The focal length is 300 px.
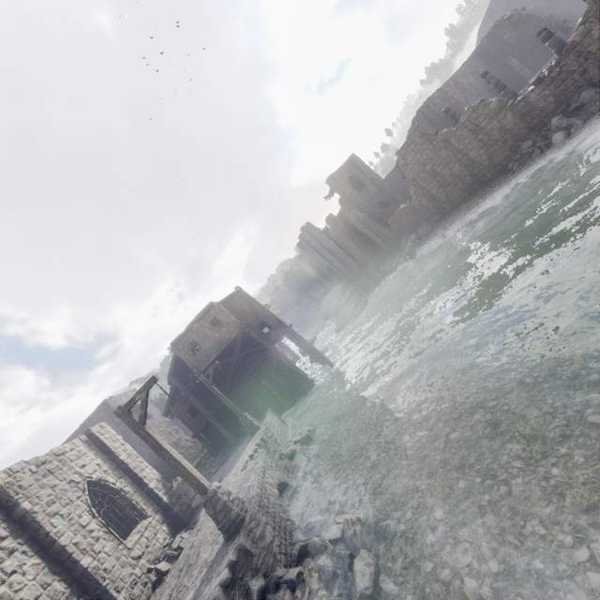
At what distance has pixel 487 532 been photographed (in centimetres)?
487

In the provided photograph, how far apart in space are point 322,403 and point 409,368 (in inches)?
293

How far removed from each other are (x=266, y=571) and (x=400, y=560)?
3.44 m

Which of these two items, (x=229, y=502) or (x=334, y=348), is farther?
(x=334, y=348)

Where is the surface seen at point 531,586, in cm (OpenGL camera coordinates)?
(302, -374, -392)

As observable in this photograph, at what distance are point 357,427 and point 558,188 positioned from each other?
13.8 meters

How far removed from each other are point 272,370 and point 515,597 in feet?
69.7

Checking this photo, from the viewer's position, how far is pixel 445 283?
1700 centimetres

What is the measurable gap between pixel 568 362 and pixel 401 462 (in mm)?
4484

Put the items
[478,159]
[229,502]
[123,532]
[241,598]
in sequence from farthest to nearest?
1. [478,159]
2. [123,532]
3. [229,502]
4. [241,598]

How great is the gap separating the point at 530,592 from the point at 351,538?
342cm

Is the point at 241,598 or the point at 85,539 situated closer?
the point at 241,598

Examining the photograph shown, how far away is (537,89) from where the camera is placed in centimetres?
1650

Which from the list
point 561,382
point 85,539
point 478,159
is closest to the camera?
point 561,382

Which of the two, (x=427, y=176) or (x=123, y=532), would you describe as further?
(x=427, y=176)

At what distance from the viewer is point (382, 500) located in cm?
736

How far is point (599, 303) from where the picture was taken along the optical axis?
6848mm

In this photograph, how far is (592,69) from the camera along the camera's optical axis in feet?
47.6

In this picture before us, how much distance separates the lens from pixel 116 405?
30.9 metres

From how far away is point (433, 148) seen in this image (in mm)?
23578

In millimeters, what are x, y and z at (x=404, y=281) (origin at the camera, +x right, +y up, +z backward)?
(9217, 1612, -26453)

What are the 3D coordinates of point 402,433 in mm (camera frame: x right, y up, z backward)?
(3080, -4008, -9000)

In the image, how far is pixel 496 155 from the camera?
2072 cm
